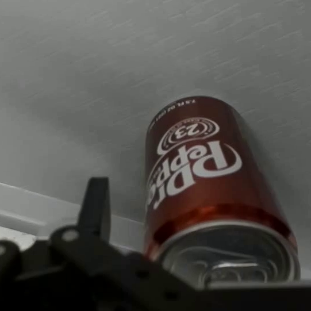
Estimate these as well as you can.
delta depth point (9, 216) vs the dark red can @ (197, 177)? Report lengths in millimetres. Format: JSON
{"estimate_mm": 94}
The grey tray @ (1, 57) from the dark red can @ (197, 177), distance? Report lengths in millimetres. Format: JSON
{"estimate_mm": 126}
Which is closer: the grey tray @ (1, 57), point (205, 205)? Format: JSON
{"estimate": "point (205, 205)"}
